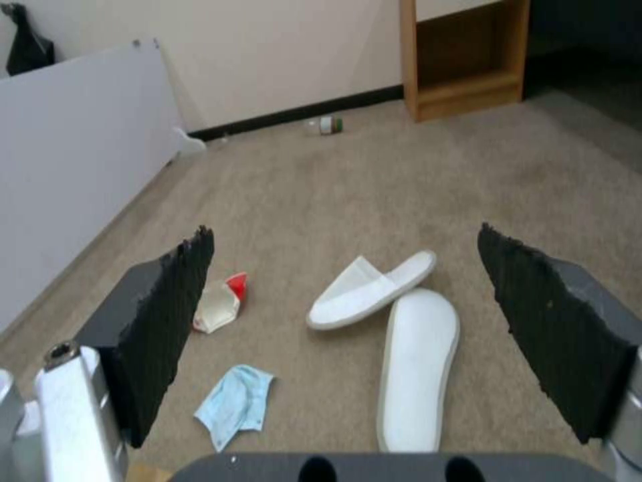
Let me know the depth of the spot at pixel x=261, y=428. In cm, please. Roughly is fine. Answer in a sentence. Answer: It's roughly 51 cm from the lens.
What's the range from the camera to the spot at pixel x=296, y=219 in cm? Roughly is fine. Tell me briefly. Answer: 94 cm or so.
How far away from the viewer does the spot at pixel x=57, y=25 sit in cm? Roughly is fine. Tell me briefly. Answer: Roughly 154 cm from the viewpoint.
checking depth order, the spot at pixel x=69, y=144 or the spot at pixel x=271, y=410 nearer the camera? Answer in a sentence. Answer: That's the spot at pixel x=271, y=410.
